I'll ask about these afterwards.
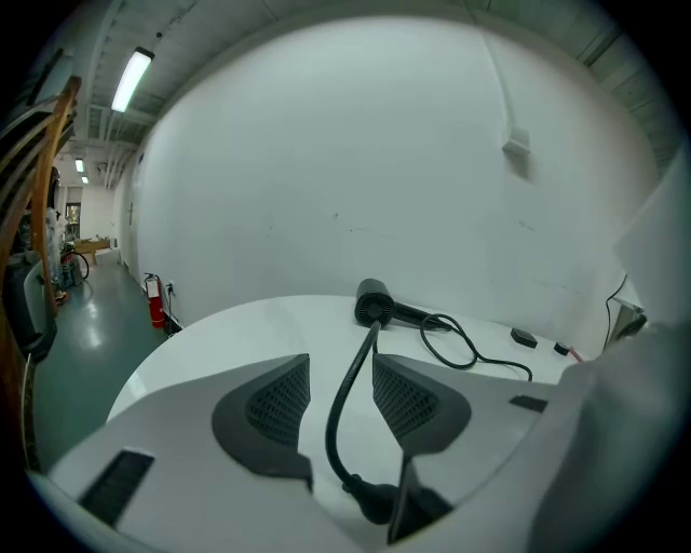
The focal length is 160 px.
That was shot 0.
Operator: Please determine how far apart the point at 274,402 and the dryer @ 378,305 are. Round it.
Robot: It comes to 23 cm.
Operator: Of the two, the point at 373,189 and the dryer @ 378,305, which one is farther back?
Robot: the point at 373,189
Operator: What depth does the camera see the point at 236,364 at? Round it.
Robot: 17 cm from the camera.
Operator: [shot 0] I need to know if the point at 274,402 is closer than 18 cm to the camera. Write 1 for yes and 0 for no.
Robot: 1
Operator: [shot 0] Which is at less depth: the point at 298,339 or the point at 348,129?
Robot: I'd say the point at 298,339.
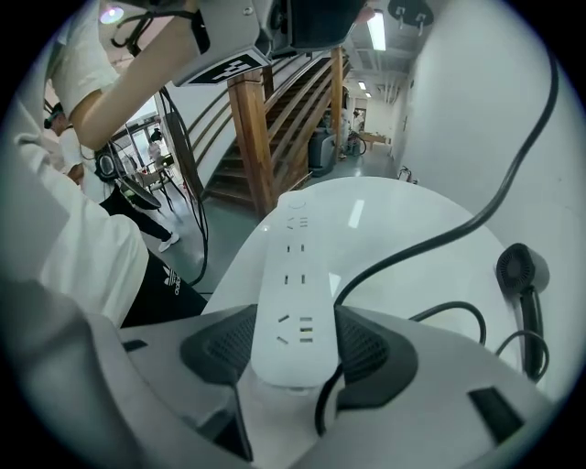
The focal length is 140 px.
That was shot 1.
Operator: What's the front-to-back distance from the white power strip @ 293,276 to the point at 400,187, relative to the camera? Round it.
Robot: My estimate is 18 cm.
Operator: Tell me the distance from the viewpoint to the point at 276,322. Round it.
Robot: Estimated at 9 cm.
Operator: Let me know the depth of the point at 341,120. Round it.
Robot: Depth: 205 cm.
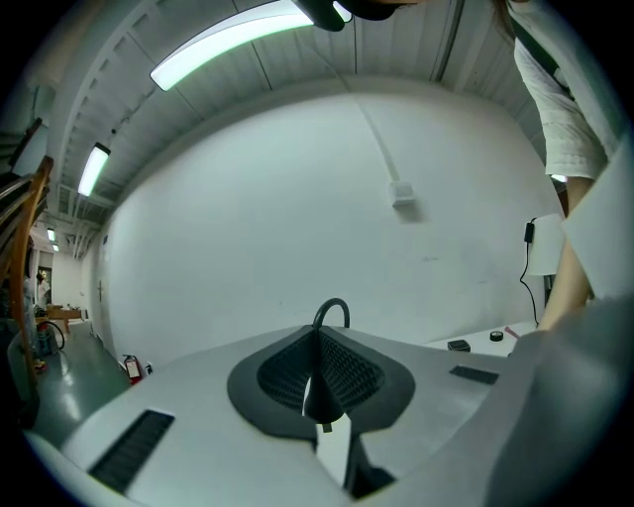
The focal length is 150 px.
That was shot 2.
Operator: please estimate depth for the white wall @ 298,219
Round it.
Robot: Looks like 58 cm.
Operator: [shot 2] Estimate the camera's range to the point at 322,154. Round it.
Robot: It's roughly 62 cm from the lens.
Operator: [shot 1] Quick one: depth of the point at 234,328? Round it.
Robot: It's about 7 cm away.
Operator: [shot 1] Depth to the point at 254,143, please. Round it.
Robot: 80 cm from the camera.
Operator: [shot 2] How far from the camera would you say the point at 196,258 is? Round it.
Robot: The camera is 64 cm from the point at 196,258.
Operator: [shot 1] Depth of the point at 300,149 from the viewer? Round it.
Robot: 155 cm.
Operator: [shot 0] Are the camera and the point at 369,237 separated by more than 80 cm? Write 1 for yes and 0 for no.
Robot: 0
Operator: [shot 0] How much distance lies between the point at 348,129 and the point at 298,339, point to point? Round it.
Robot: Looks like 60 cm.
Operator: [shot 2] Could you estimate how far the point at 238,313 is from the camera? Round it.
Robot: The depth is 56 cm.
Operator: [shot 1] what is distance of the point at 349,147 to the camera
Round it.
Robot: Its depth is about 291 cm.
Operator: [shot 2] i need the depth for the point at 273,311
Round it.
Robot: Maybe 54 cm.
